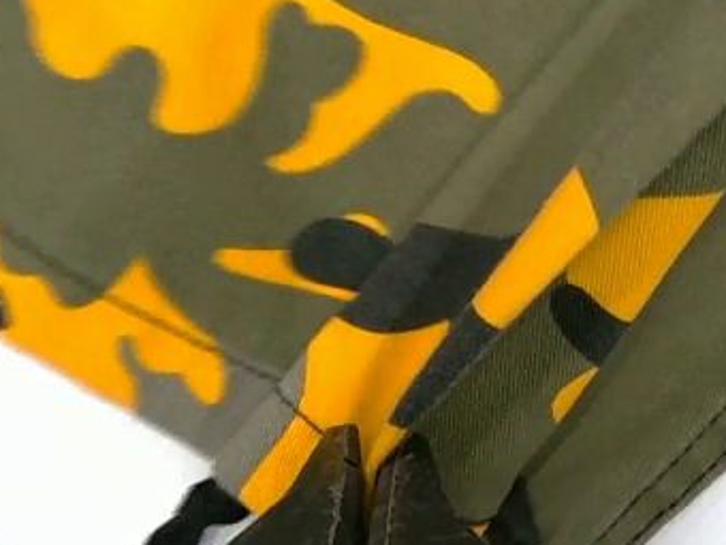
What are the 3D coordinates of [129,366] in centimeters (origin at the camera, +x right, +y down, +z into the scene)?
(-4.8, 1.9, 17.3)

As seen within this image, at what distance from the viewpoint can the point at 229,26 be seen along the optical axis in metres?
0.155

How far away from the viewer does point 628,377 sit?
152mm

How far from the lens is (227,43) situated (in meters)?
0.156

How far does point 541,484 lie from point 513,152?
0.207ft

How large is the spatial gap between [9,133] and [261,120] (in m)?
0.050

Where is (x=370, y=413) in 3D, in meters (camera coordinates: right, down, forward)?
(0.001, 0.026, 0.154)

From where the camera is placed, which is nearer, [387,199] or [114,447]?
[387,199]

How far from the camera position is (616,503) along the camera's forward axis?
0.158 meters

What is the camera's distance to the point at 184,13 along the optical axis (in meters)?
0.156

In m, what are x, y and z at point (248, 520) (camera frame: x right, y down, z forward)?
(-0.023, 0.050, 0.167)

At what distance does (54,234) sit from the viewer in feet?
0.557

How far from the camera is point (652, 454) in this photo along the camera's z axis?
155mm

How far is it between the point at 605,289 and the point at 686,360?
2.1 cm

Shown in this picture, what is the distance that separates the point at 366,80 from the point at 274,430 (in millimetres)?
68

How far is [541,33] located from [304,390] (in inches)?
3.04

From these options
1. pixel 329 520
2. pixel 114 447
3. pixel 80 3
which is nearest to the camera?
pixel 329 520

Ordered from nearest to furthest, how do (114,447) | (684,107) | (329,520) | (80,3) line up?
(329,520) → (684,107) → (80,3) → (114,447)

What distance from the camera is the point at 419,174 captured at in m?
0.154

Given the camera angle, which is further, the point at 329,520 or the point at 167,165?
the point at 167,165

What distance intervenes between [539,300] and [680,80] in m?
0.043

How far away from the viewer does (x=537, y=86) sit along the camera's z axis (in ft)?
0.478

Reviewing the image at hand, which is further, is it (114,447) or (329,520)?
(114,447)
